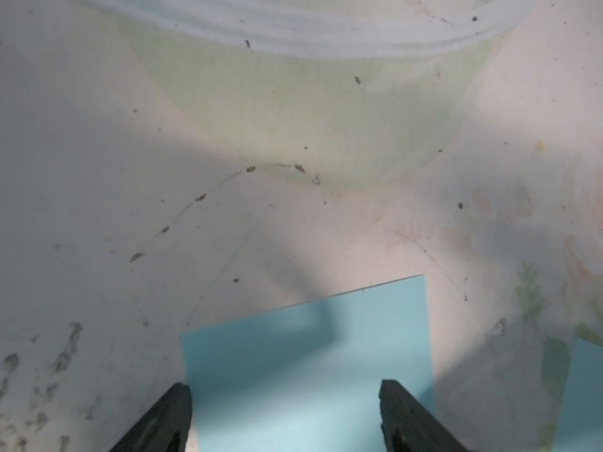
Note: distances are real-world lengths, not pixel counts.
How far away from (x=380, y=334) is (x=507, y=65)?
16.2 cm

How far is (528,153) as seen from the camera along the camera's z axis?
0.545ft

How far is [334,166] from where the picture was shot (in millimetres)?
117

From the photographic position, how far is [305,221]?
11.1 cm

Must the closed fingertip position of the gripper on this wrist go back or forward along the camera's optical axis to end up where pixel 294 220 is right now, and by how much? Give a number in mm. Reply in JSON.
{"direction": "forward", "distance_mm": 18}

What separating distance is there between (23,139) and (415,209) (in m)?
0.159

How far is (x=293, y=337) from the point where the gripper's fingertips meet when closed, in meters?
0.019

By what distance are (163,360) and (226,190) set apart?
65 mm

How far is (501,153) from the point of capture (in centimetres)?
15.8

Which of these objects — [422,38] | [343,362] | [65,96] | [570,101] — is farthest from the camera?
[570,101]

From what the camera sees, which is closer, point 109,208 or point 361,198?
point 109,208

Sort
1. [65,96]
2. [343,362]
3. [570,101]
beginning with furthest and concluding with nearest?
[570,101] → [343,362] → [65,96]

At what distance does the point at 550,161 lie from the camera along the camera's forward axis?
0.174 meters

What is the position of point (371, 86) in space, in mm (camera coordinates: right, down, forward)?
(32, -61, 126)

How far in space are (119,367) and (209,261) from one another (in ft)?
0.153

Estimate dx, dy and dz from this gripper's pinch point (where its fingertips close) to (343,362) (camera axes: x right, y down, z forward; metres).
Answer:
(0.025, 0.003, 0.024)

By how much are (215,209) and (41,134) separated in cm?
5.9

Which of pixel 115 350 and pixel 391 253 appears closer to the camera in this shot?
pixel 115 350

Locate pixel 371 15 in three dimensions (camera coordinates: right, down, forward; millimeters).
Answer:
(32, -92, 126)

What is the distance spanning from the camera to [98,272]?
8.3cm

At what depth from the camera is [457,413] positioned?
0.142 m

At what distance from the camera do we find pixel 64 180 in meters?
0.081

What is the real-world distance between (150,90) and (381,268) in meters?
0.119

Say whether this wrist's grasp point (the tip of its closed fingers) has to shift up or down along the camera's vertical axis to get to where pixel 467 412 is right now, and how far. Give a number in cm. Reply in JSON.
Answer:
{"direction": "down", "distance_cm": 4.4}

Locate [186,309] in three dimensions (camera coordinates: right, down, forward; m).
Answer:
(-0.044, 0.030, 0.092)

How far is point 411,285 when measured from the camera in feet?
0.431
